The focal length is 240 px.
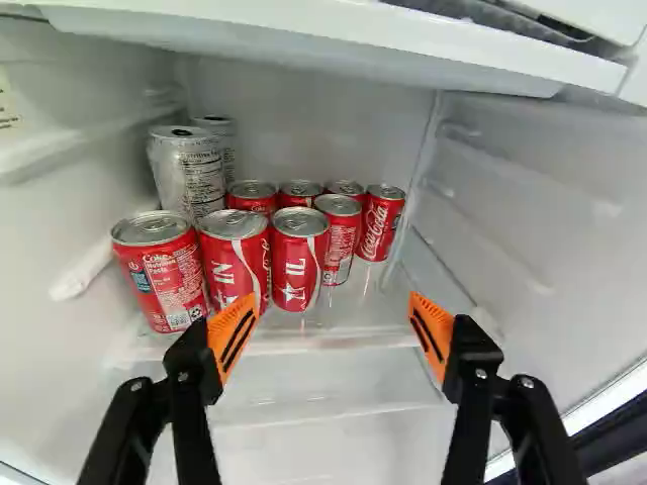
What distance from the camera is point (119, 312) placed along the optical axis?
0.22m

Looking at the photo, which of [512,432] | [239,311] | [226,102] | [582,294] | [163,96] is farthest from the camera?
[226,102]

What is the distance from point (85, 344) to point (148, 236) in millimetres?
98

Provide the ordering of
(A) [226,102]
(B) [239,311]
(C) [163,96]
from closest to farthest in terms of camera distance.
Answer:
(B) [239,311]
(C) [163,96]
(A) [226,102]

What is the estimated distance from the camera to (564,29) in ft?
0.41

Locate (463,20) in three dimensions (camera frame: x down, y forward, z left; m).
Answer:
(-0.117, 0.118, -0.065)

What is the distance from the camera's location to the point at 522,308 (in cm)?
25.4

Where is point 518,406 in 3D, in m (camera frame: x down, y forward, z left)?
(0.067, 0.103, -0.080)

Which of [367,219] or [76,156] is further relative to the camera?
[367,219]

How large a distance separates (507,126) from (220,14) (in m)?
0.30

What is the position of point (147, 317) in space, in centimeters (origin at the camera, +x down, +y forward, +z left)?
(5.8, 21.4, 16.7)

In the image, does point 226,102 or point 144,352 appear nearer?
point 144,352

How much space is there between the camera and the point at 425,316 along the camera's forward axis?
6.27 inches

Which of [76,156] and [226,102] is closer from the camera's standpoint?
[76,156]

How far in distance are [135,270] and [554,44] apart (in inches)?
11.93

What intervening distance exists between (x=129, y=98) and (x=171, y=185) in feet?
0.28

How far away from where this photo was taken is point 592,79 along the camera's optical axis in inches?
5.39

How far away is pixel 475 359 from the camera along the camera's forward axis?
0.12 m

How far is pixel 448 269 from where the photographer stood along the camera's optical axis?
1.214 ft

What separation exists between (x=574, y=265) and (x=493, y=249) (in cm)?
8.6

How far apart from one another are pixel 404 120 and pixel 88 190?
1.288ft

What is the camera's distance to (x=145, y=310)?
207mm

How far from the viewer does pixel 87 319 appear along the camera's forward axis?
0.18 metres
